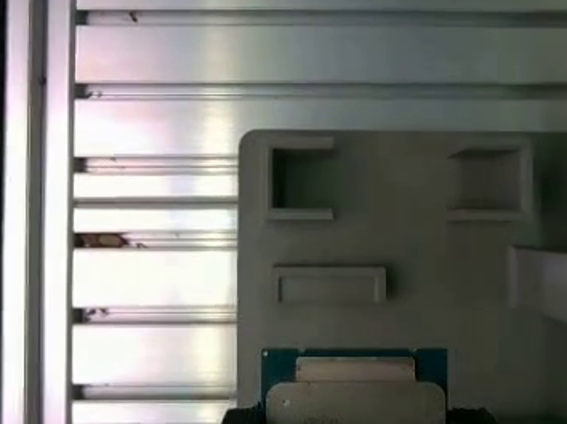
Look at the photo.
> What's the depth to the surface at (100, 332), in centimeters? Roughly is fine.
The surface at (100, 332) sits about 34 centimeters away.
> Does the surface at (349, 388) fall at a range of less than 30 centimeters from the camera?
yes
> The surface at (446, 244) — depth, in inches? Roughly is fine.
Approximately 13 inches.
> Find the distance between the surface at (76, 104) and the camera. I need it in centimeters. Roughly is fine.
It's about 34 centimeters away.
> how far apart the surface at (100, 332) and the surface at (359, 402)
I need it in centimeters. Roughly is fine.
I'd say 23 centimeters.
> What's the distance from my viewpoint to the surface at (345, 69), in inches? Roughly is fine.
Estimated at 13 inches.
